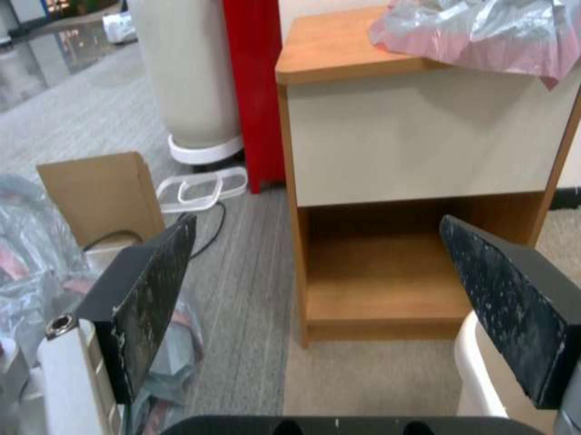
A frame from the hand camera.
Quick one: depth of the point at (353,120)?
39.8 cm
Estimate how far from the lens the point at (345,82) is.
37.5 cm
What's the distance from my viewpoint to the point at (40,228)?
66.7 cm
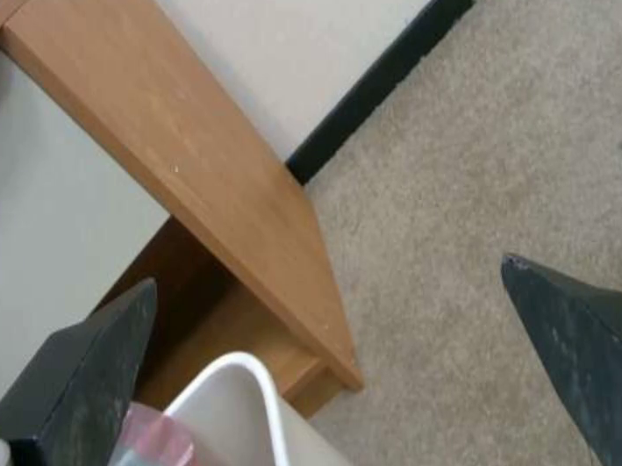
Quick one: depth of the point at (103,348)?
9.3 cm
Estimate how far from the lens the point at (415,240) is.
58.1 cm
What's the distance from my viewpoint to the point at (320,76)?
72.5 cm
